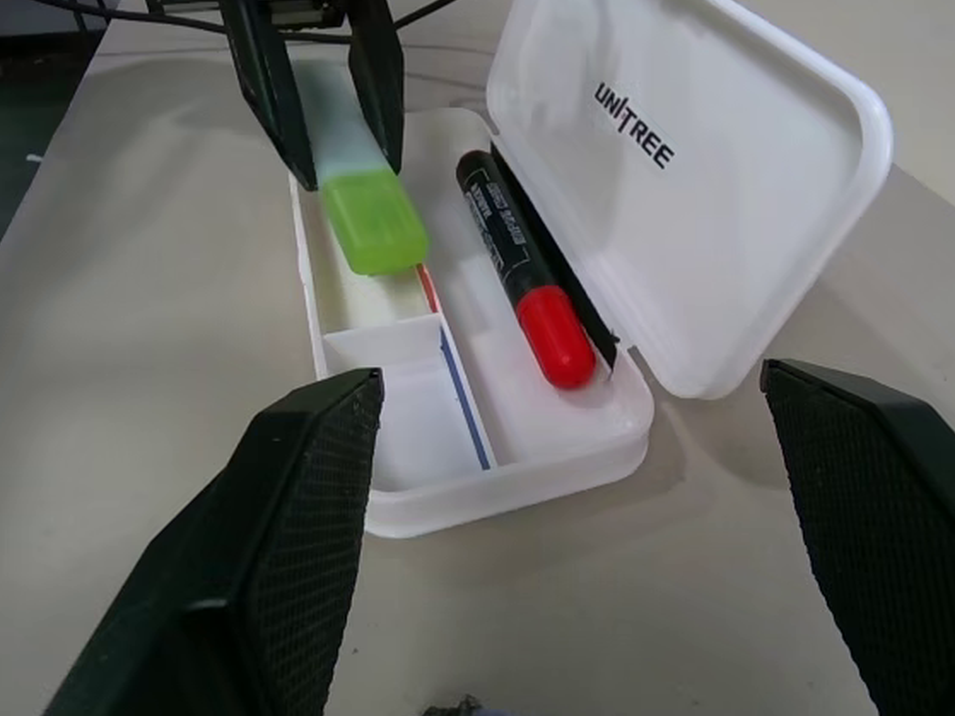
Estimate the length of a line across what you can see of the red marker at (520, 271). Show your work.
Actual span: about 1.5 cm
Edge pixels: (502, 280), (543, 260)
Apparent span = sqrt((543 - 502)^2 + (280 - 260)^2) = 46 px
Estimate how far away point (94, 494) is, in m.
0.166
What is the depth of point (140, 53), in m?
0.365
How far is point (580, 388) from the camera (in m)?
0.194
